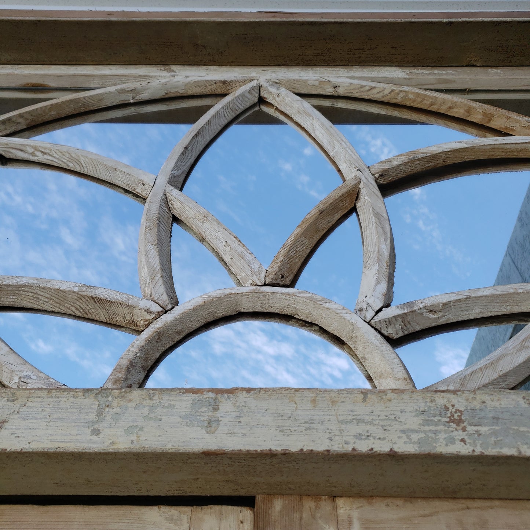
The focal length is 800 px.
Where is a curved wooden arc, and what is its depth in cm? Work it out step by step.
Pixel: (256, 303)
Edges: (142, 333), (386, 342)
Size in pixels = √((386 − 142)² + (342 − 333)²) = 244 px
Actual size ≈ 28.0 cm
Distance from the camera = focal length × actual size / size in pixels = 800 × 28.0 / 244 = 91.8 cm
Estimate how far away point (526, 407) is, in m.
0.788
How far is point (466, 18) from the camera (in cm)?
134.0
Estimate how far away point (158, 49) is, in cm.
137.4
